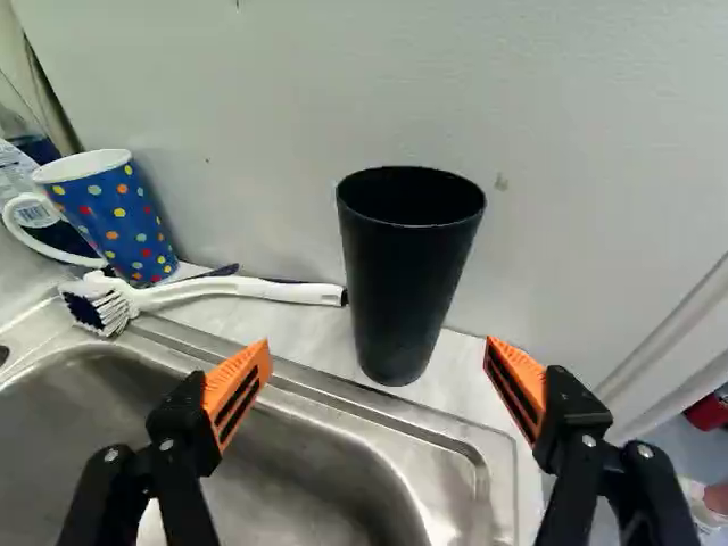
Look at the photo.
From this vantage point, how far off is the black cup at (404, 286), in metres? 0.157 metres.
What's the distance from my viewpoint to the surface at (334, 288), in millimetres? 311 millimetres.
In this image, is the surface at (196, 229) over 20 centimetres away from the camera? Yes.
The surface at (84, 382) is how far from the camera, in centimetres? 28.0 centimetres.
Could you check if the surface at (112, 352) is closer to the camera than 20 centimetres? No.
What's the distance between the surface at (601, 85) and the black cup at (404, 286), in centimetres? 15.7 centimetres.
